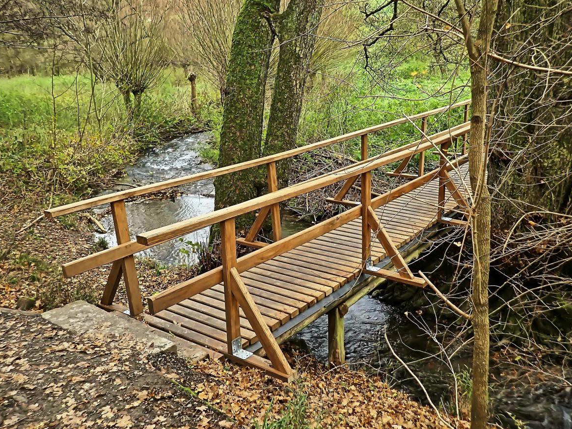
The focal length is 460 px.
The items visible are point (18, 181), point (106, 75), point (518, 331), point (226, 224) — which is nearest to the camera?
point (226, 224)

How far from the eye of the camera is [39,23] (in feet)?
22.8

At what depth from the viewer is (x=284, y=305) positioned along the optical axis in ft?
14.5

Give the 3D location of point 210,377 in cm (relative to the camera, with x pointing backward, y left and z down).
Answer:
(-332, 54, 118)

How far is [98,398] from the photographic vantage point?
112 inches

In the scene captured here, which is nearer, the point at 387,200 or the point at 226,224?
the point at 226,224

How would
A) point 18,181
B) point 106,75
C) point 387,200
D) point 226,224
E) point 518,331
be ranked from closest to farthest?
point 226,224
point 387,200
point 518,331
point 18,181
point 106,75

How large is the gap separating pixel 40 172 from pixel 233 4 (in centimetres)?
681

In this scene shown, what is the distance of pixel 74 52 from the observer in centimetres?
952

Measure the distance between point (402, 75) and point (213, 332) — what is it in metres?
12.0

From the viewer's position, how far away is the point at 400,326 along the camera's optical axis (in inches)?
252

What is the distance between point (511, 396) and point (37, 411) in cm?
441

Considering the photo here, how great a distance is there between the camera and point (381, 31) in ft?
11.9

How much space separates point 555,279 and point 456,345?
1.45 meters

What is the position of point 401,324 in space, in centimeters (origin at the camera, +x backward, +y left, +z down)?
(-647, -166, 157)

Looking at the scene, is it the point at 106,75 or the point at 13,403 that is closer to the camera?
the point at 13,403

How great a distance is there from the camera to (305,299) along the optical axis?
4529mm

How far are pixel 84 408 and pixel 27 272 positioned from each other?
3313 mm

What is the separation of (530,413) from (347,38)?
36.3 feet

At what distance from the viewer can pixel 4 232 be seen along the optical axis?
6371 mm

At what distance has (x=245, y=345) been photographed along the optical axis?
3.89m

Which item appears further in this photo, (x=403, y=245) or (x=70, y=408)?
(x=403, y=245)

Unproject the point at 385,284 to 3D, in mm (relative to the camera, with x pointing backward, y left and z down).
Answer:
(-7383, -1612, 1145)
